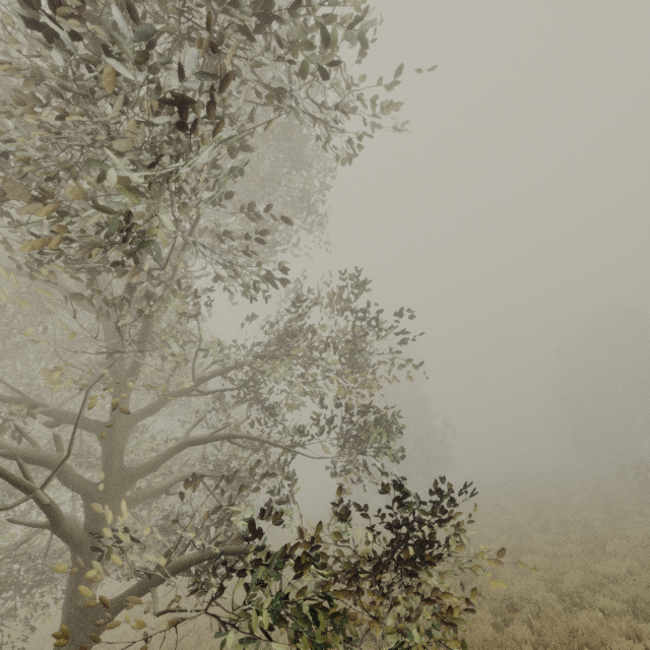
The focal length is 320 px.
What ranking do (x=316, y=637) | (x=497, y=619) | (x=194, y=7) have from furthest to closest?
(x=497, y=619)
(x=316, y=637)
(x=194, y=7)

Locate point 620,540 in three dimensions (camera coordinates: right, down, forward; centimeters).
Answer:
(1013, 741, 1116)

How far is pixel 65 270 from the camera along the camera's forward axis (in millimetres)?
4254

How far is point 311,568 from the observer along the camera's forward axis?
169 inches

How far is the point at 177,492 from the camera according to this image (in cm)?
712

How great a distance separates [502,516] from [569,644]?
14092 millimetres

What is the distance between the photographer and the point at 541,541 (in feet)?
41.9

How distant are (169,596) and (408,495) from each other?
1555cm

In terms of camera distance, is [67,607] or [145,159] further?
[67,607]

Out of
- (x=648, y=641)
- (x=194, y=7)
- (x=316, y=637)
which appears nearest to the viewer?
(x=194, y=7)

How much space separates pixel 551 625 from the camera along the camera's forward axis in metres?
6.90

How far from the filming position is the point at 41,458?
5059mm

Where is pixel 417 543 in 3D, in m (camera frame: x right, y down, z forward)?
(1.33, 3.13, 4.65)

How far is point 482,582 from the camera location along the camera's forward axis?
10.0m

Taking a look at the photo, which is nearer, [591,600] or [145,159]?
[145,159]

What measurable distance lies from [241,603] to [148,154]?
14189mm

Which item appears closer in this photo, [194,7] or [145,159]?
[194,7]

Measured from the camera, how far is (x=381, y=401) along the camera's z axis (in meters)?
33.8
